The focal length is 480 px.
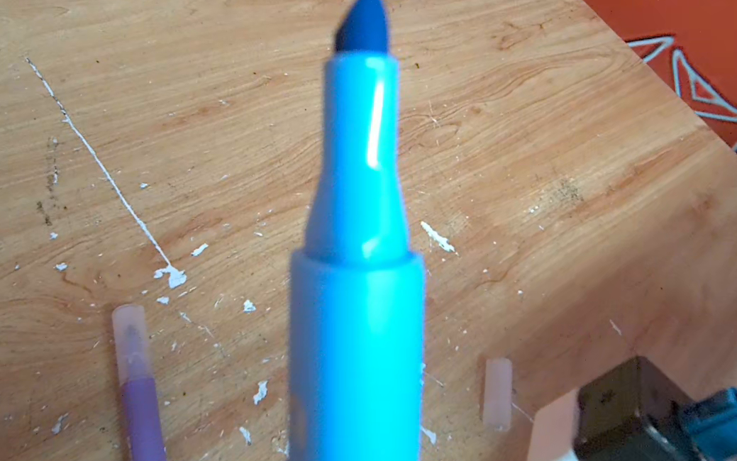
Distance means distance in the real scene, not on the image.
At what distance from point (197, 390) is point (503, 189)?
0.259 meters

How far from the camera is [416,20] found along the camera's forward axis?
17.65 inches

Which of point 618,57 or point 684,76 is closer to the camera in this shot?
point 618,57

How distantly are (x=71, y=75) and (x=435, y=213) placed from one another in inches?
10.30

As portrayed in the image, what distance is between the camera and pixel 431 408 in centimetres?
27.9

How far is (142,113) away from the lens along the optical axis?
0.305 m

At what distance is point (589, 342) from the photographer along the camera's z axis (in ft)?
1.108

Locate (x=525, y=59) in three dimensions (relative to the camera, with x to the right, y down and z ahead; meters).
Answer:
(0.153, -0.158, 0.475)

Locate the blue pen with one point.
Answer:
[355,362]

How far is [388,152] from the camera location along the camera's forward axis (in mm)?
50

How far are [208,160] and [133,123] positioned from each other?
0.054 meters

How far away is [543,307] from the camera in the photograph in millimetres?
339

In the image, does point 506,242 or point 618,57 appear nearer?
point 506,242

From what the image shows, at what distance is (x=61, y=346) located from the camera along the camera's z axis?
0.752ft

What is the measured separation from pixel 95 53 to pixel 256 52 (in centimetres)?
11.4

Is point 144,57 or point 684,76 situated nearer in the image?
point 144,57

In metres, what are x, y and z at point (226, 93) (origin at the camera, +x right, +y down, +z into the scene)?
(-0.103, -0.093, 0.335)

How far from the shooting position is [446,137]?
38.7cm
